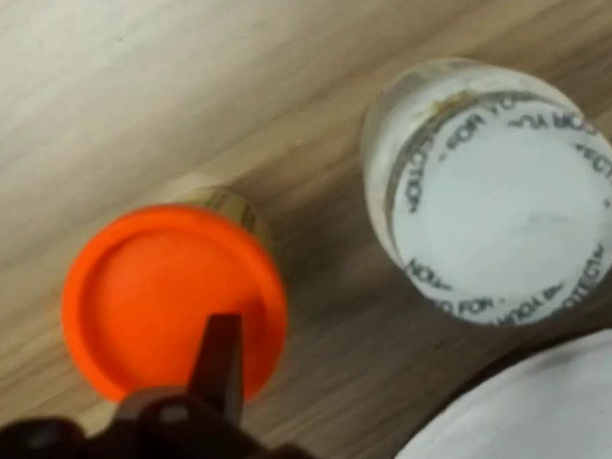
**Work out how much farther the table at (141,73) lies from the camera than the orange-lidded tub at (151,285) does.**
3.9 centimetres.

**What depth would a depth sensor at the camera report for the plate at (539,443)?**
22.3 centimetres.

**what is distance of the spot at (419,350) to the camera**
22.1 centimetres.

